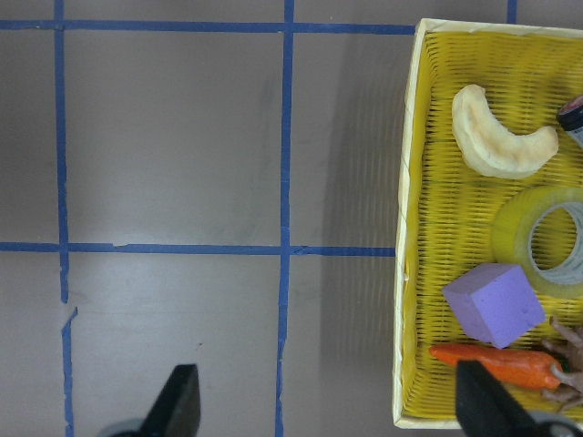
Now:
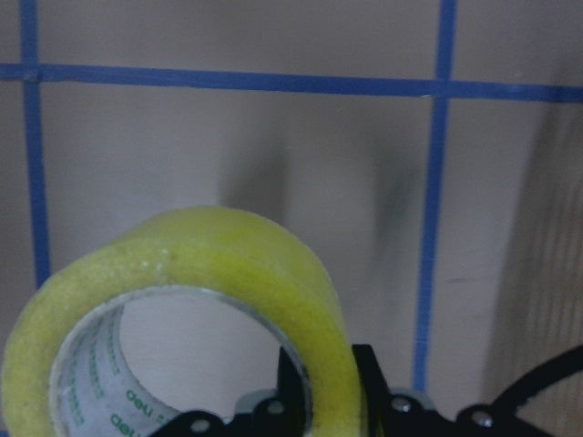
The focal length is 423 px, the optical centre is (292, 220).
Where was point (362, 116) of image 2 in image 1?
[243, 44]
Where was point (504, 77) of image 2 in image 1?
[323, 20]
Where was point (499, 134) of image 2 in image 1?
[323, 53]
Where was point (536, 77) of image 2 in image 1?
[341, 20]
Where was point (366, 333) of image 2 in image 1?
[251, 177]
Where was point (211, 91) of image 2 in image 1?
[158, 32]
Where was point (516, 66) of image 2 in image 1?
[329, 14]
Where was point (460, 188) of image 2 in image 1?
[302, 85]
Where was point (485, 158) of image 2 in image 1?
[316, 67]
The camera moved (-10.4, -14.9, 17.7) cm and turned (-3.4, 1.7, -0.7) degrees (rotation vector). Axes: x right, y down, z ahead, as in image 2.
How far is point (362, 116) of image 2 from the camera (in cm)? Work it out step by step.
Match in image 1: (243, 44)
Lens distortion: small
With the camera's turn undone = (243, 44) rotated by (3.4, -1.7, 0.7) degrees = (231, 12)
Shift in x = 231 - 362 = -131 px
Pixels from centre = 231 - 292 = -61 px
Depth = (focal length × move right - pixels from centre × move ahead) / shift = (423 × (-10.4) - (-61) × 17.7) / (-131) = (-4399.2 - (-1079.7)) / (-131) = -3319.5 / (-131) = 25.3 cm
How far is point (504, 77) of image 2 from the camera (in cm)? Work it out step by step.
Match in image 1: (323, 20)
Lens distortion: small
With the camera's turn undone = (323, 20) rotated by (3.4, -1.7, 0.7) degrees = (314, -11)
Shift in x = 314 - 504 = -190 px
Pixels from centre = 314 - 292 = 22 px
Depth = (focal length × move right - pixels from centre × move ahead) / shift = (423 × (-10.4) - 22 × 17.7) / (-190) = (-4399.2 - 389.4) / (-190) = -4788.6 / (-190) = 25.2 cm
